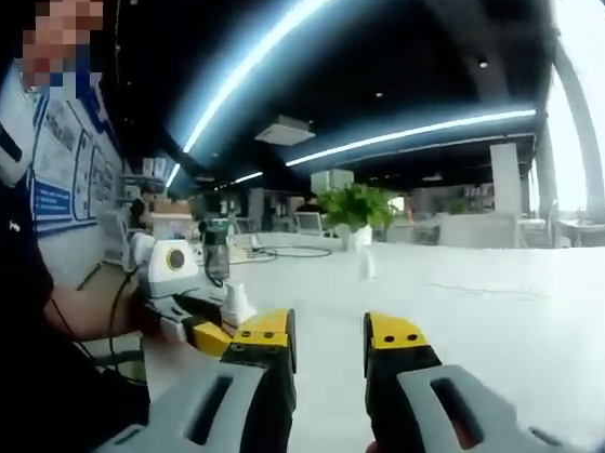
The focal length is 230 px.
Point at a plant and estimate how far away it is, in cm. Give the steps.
Location: (359, 205)
Edge pixels: (326, 213), (386, 201)
Span in the image = sqrt((386 - 326)^2 + (213 - 201)^2) = 61 px
Actual span ≈ 27.0 cm
Distance = focal length * actual span / span in the image = 230 * 27.0 / 61 = 101.8 cm
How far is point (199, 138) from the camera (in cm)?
410.2
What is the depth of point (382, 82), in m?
2.78
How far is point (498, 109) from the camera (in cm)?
296.0
